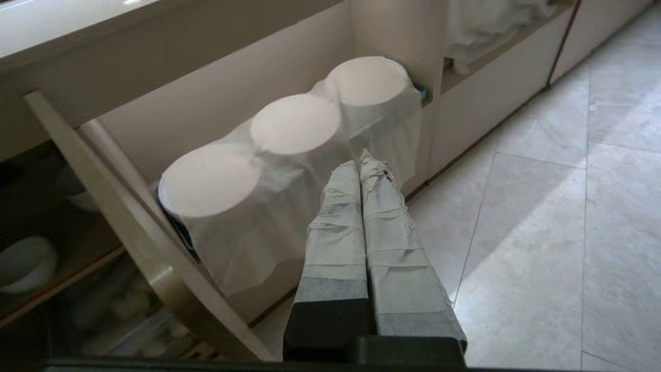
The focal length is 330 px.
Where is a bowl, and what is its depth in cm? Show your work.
Pixel: (26, 263)
Opposite edges: (29, 237), (29, 293)
Size in pixels = 293 - 237 = 56 px
Actual size ≈ 11.7 cm
Depth = focal length · actual size / size in pixels = 330 · 11.7 / 56 = 68.9 cm
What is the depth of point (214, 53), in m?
0.53
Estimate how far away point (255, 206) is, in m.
0.80
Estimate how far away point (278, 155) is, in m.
0.87
